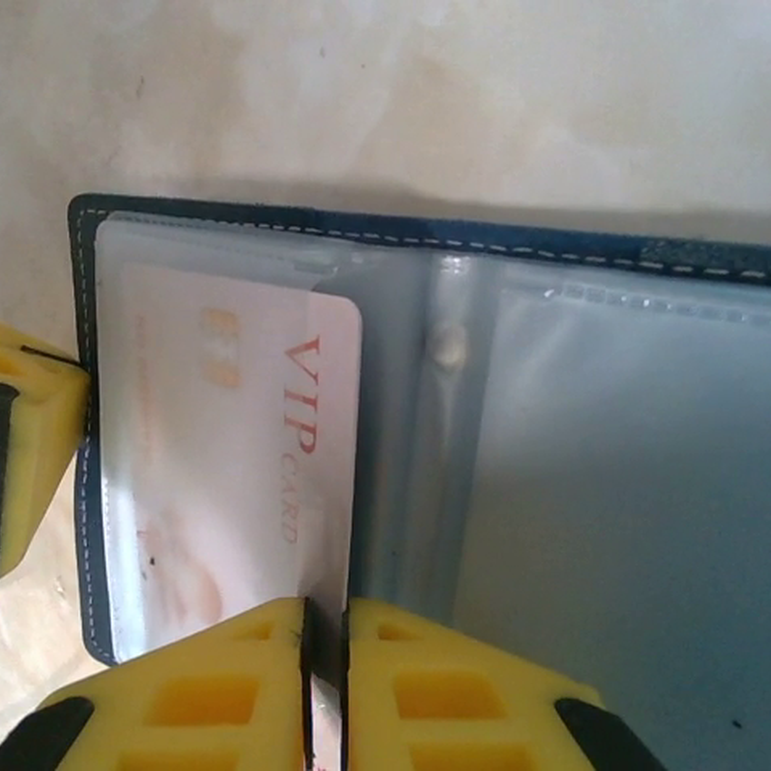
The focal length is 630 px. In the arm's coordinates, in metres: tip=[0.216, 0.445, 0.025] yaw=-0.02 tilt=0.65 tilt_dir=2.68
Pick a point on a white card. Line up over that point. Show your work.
White card: at (232, 376)
Spot straight below the gripper: (359, 604)
Offset right in the picture ≈ -0.019 m
Offset up in the picture ≈ 0.036 m
Picture right, in the arm's axes = (cos(yaw), sin(yaw)) = (cos(-0.02), sin(-0.02)) = (1.000, -0.020)
Picture up, in the arm's axes = (-sin(yaw), cos(yaw)) = (0.020, 1.000)
Move = offset right × picture right + offset up × picture up = -0.019 × (1.000, -0.020) + 0.036 × (0.020, 1.000) = (-0.018, 0.036) m
New position = tip + move = (0.216, 0.445) + (-0.018, 0.036) = (0.198, 0.481) m
Distance to move = √((-0.018)² + 0.036²) = 0.040 m
Already lined up (within 0.02 m)? 0.040 ≥ 0.02, so no
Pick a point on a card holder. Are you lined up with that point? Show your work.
Card holder: at (596, 448)
Spot straight below the gripper: (359, 604)
Offset right in the picture ≈ 0.033 m
Offset up in the picture ≈ 0.031 m
Picture right, in the arm's axes = (cos(yaw), sin(yaw)) = (cos(-0.02), sin(-0.02)) = (1.000, -0.020)
Picture up, in the arm's axes = (-sin(yaw), cos(yaw)) = (0.020, 1.000)
Move = offset right × picture right + offset up × picture up = 0.033 × (1.000, -0.020) + 0.031 × (0.020, 1.000) = (0.034, 0.030) m
New position = tip + move = (0.216, 0.445) + (0.034, 0.030) = (0.250, 0.475) m
Distance to move = √(0.034² + 0.030²) = 0.045 m
Lined up (within 0.02 m)? 0.045 ≥ 0.02, so no
